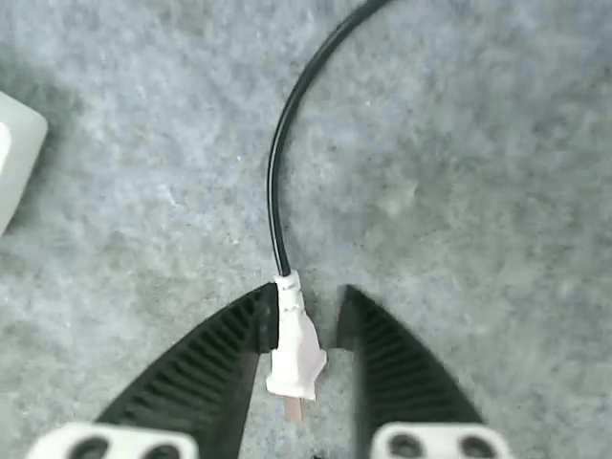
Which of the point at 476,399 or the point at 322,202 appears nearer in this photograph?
the point at 322,202

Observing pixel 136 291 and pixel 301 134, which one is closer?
pixel 301 134

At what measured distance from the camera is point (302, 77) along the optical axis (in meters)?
0.123

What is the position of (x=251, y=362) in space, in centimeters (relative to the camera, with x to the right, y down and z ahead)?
(-1.2, 3.3, 10.5)

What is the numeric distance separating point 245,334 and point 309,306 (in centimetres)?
5.1

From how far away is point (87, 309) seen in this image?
0.512 feet

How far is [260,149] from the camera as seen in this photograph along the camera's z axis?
0.132 m

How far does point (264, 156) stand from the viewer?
133mm

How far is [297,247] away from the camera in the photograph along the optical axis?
0.145 metres

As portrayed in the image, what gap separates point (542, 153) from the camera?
13.2cm

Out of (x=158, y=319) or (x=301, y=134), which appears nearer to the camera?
(x=301, y=134)

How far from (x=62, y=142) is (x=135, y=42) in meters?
0.039

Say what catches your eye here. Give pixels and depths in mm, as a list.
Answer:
- white two-prong plug [294,347]: 144 mm

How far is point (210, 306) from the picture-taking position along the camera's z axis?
0.509 feet

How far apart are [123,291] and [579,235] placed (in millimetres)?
155

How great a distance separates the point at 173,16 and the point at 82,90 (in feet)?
0.113

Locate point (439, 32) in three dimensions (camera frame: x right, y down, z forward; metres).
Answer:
(0.037, -0.053, 0.119)

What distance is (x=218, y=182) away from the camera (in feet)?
0.448
